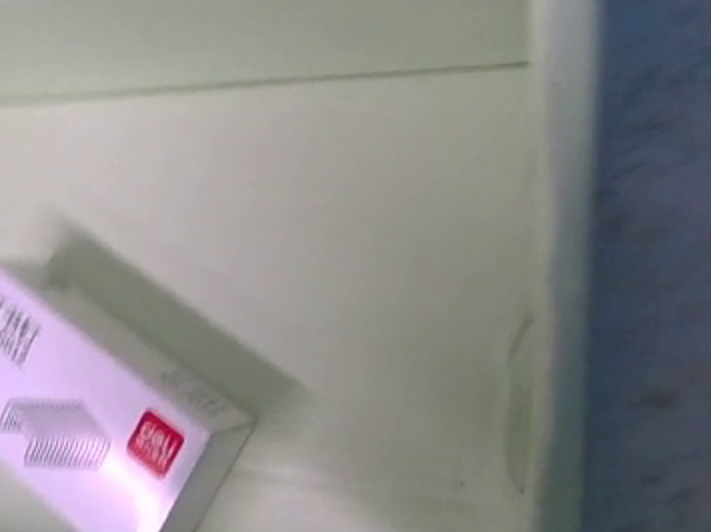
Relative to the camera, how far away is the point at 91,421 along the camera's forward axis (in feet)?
0.413

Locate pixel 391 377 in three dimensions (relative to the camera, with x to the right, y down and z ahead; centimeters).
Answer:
(0.6, 1.8, 12.7)

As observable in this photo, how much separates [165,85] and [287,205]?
3.3 centimetres

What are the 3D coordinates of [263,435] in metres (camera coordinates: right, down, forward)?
(-0.016, 0.029, 0.134)

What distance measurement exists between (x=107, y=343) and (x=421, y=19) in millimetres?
72

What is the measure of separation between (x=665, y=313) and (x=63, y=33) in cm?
10.1

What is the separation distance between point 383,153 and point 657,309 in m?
0.047

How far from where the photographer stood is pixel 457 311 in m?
0.124

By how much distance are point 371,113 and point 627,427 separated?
62 mm

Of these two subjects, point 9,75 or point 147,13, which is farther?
point 9,75

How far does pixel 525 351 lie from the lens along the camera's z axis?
0.120 metres

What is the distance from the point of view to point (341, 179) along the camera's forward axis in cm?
13.1

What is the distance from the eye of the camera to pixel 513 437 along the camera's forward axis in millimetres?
120

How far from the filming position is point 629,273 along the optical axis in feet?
0.382

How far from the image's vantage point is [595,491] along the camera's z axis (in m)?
0.116

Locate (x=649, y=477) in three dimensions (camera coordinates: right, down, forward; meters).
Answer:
(0.042, 0.030, 0.114)

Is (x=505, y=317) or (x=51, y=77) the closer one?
(x=505, y=317)

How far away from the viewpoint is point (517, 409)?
0.394 ft

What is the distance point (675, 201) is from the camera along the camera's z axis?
11.5 centimetres
